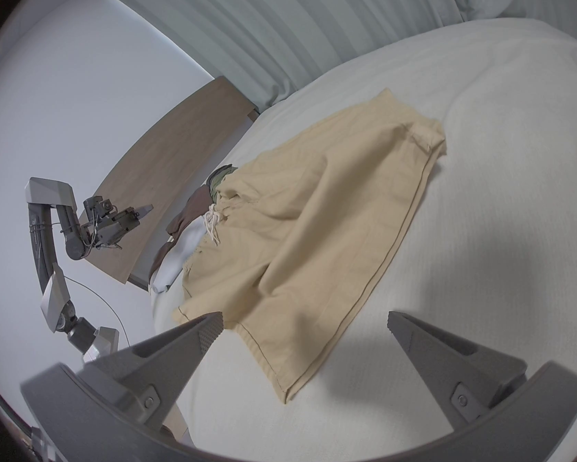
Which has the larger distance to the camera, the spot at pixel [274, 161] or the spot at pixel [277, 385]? spot at pixel [274, 161]
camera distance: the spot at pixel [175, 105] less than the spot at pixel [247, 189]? No.
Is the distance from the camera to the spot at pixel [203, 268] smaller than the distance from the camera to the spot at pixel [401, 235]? No.
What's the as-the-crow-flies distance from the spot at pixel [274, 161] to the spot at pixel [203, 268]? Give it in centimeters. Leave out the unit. 24.9
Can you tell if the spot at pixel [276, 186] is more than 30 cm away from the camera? No.
